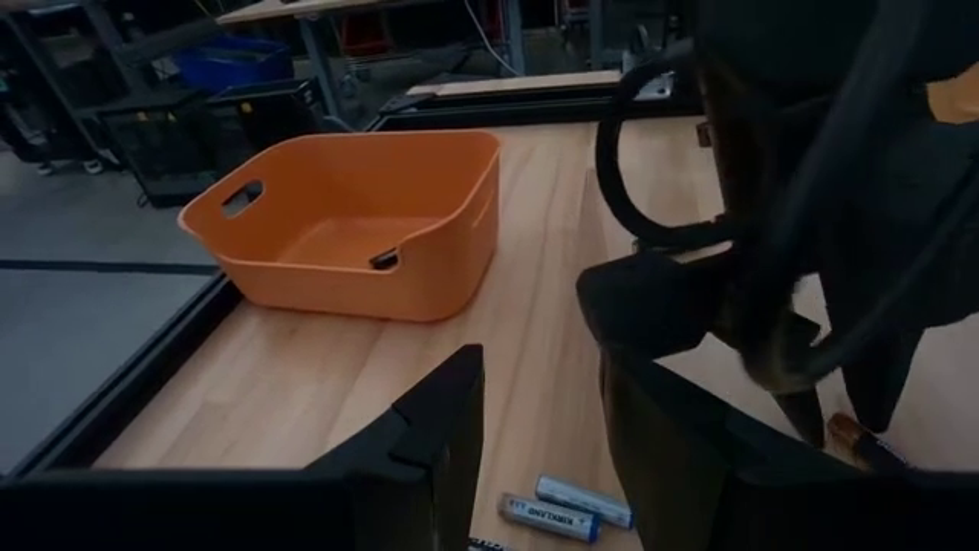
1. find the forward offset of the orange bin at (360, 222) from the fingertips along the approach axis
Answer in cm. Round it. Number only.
33
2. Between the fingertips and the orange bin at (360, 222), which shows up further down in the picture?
the fingertips
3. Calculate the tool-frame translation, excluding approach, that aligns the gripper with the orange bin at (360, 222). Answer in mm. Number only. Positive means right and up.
-128, -46
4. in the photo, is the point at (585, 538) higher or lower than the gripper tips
lower
